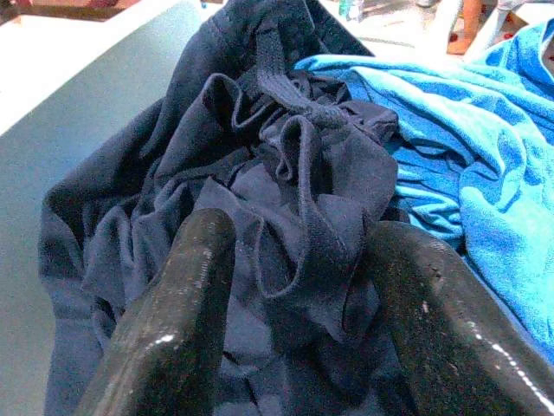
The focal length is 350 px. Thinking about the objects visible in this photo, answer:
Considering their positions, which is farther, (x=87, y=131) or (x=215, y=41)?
(x=87, y=131)

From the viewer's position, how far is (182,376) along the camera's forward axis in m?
0.055

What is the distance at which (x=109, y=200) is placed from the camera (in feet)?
0.600

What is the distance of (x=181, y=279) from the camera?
64 mm

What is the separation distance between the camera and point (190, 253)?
7.1cm

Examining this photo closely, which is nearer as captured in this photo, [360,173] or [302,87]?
[360,173]

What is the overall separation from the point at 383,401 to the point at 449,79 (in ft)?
0.483

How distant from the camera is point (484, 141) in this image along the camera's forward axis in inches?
5.97

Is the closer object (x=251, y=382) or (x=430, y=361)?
(x=430, y=361)

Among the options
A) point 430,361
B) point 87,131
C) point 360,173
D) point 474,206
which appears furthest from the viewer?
point 87,131

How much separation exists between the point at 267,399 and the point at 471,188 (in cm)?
12.5

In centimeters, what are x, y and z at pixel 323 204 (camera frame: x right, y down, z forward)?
(1.4, -0.1, 10.8)

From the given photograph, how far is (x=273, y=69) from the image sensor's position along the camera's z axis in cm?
17.5

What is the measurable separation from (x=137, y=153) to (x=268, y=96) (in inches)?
3.01

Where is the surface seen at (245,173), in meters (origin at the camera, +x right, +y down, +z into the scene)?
(-0.015, -0.015, 0.155)

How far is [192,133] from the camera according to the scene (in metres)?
0.165

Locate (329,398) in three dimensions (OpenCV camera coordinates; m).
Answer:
(0.017, 0.065, 0.118)

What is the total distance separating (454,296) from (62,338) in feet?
0.534

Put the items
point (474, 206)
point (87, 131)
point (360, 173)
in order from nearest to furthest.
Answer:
point (360, 173)
point (474, 206)
point (87, 131)

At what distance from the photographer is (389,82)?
0.550 ft

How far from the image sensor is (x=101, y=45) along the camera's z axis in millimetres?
239

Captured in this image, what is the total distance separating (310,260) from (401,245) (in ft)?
0.076
